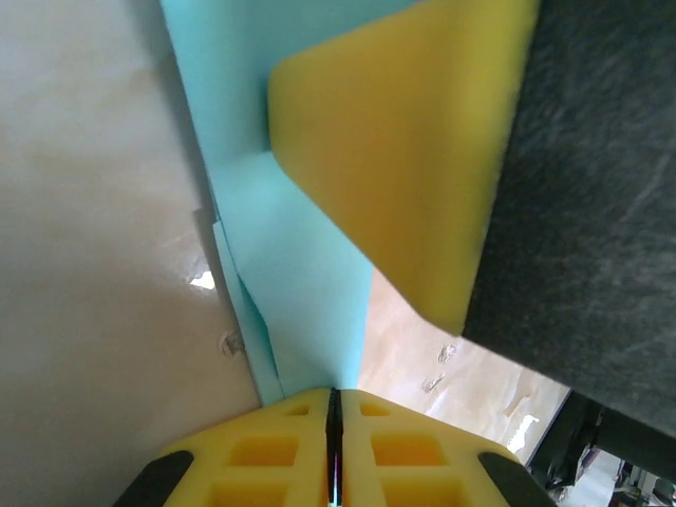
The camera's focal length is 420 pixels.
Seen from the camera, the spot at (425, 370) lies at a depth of 12.7 cm.
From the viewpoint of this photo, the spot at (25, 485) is 5.5 cm away.
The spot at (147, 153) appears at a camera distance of 5.6 cm.
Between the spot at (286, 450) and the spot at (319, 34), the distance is 7.1 cm.
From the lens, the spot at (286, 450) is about 7.1 cm away.
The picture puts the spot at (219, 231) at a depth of 6.6 cm.
